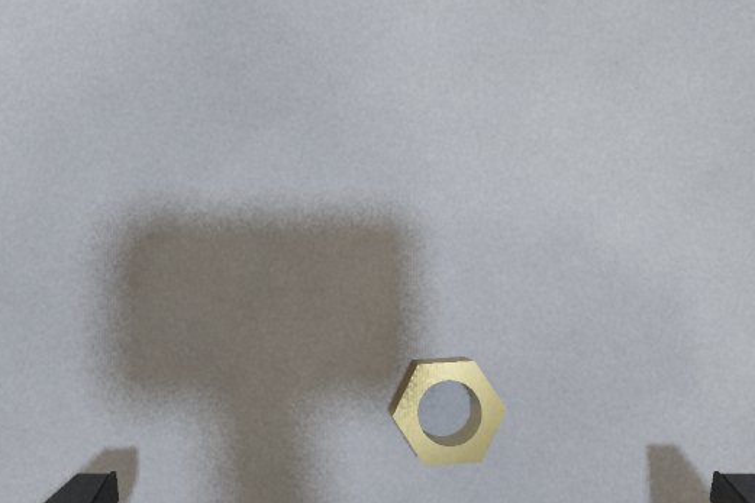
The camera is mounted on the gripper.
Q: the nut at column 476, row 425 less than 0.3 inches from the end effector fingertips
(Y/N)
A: N
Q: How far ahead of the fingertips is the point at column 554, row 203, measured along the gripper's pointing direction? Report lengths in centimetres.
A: 3.7 centimetres
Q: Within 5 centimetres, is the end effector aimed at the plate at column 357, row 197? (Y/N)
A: Y
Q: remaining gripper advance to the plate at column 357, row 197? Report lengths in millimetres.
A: 36 millimetres
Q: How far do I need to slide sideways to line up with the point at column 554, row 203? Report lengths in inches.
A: 1.1 inches right
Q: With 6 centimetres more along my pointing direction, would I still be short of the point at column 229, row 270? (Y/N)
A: N
